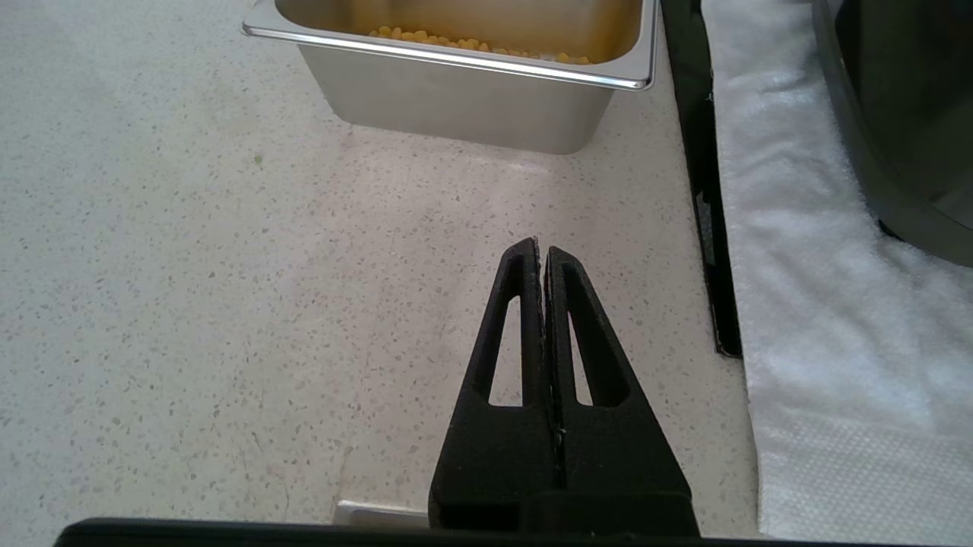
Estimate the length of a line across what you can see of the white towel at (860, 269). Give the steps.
Physical size ~ 12.6 cm
Endpoints: (734, 284), (945, 260)
Apparent size = sqrt((945 - 734)**2 + (284 - 260)**2) = 212 px
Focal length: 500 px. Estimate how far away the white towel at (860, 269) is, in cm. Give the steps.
Distance from the camera = focal length * physical size / apparent size = 500 * 12.6 / 212 = 29.7 cm
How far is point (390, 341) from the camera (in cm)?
27.5
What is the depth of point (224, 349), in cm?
27.3
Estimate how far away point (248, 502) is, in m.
0.239
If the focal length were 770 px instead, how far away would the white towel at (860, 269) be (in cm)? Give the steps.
Distance from the camera = focal length * physical size / apparent size = 770 * 12.6 / 212 = 45.8 cm
